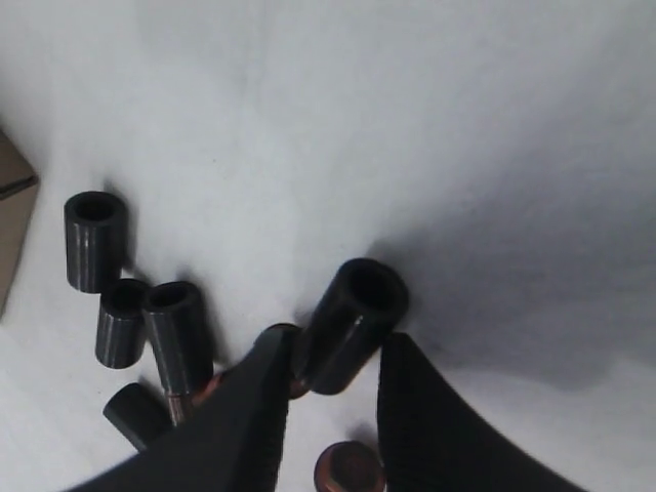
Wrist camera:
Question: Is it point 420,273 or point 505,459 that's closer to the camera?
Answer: point 505,459

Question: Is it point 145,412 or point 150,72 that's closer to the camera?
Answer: point 150,72

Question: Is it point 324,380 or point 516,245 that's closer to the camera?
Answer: point 516,245

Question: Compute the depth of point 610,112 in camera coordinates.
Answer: 8.0 cm

